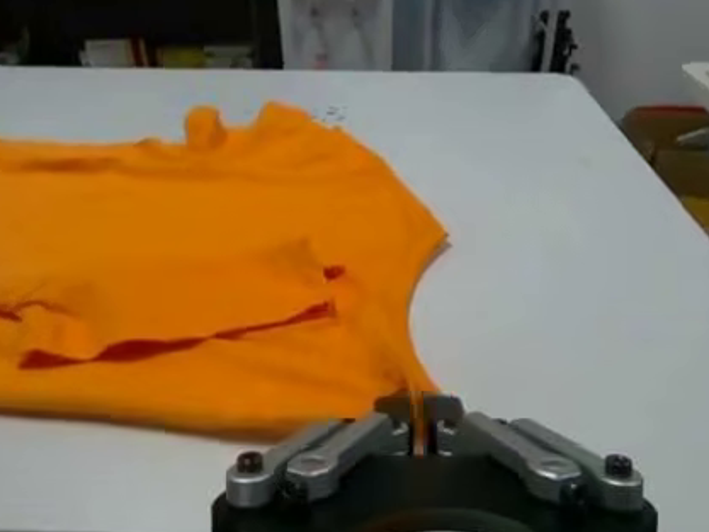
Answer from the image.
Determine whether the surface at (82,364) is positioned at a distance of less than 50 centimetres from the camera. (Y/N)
Y
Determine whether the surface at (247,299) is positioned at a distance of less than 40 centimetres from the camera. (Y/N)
Y
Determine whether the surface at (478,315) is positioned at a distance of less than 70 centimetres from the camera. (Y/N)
Y
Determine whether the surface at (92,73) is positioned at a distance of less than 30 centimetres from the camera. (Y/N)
N
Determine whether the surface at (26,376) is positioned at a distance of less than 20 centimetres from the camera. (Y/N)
N
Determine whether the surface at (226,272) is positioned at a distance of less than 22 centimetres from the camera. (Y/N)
N
